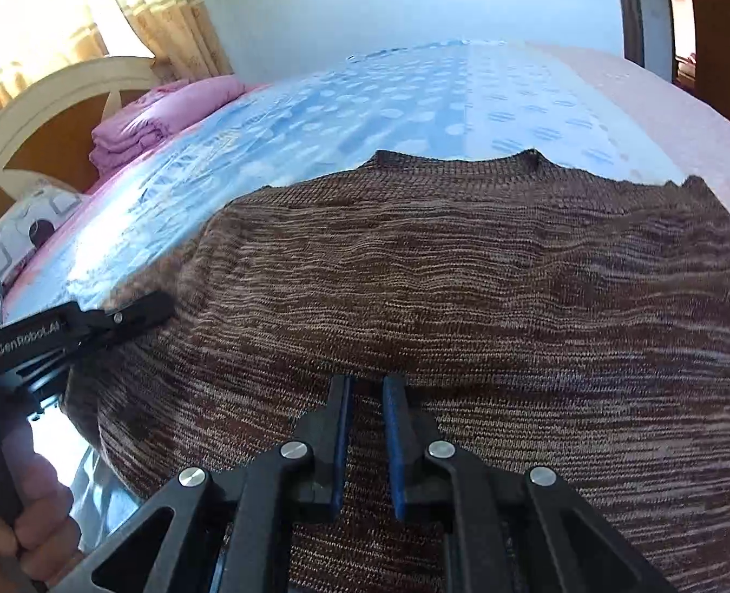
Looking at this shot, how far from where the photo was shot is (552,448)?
0.301 ft

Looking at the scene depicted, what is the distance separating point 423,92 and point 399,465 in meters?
0.503

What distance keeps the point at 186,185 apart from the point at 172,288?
280 millimetres

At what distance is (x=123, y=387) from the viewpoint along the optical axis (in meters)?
0.152

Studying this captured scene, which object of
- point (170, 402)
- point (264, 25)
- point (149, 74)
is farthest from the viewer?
point (264, 25)

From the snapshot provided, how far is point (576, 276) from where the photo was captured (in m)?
0.127

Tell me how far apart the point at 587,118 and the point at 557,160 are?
14.4 centimetres

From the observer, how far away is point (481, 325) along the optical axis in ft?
0.390

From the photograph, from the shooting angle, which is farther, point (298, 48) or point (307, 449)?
point (298, 48)

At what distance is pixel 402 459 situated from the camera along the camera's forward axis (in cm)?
7.2

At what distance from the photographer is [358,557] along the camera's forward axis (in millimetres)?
85

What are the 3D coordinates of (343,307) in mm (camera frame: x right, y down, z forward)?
(-9, 5, 147)

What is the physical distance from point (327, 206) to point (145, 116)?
1.113 m

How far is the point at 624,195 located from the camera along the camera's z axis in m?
0.161

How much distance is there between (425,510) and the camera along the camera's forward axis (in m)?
0.060

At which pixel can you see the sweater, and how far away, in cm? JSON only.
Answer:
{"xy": [468, 295], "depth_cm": 13.1}

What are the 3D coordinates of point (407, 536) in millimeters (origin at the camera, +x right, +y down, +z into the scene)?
(14, 78, 88)

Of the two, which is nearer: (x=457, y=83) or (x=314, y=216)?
(x=314, y=216)
